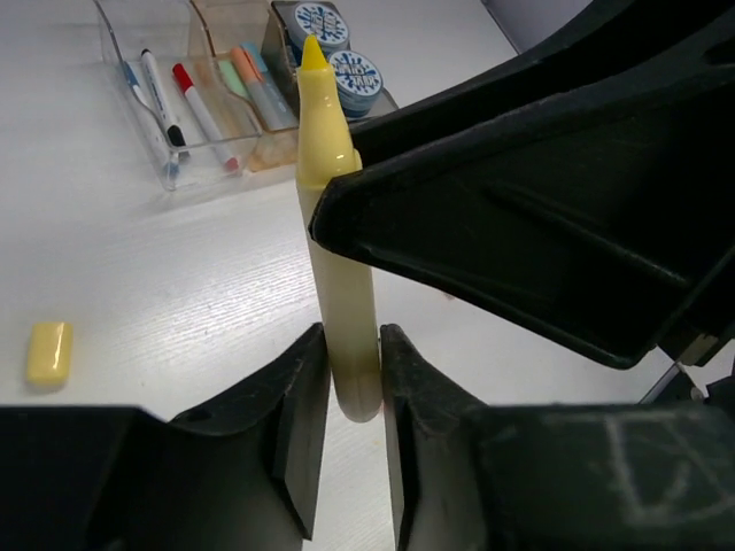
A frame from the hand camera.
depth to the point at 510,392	18 inches
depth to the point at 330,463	14 inches
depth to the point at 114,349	13 inches
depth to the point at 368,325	5 inches
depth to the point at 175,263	15 inches
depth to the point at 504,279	4 inches
